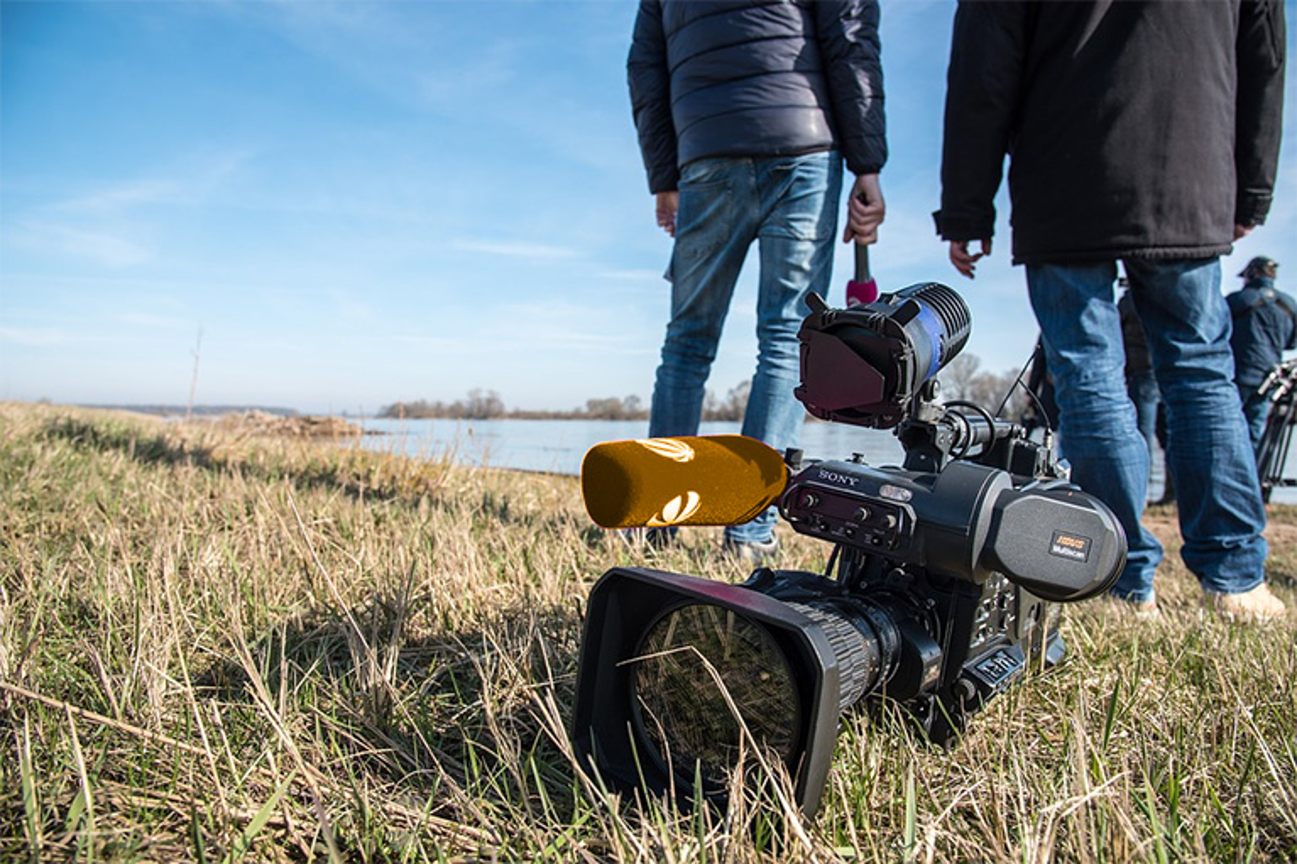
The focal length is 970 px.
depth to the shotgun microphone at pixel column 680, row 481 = 0.751 metres
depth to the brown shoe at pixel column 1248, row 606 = 1.577 metres
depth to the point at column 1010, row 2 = 1.583 metres
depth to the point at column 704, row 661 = 0.750 metres
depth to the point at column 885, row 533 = 0.747 metres
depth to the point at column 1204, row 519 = 1.620 metres
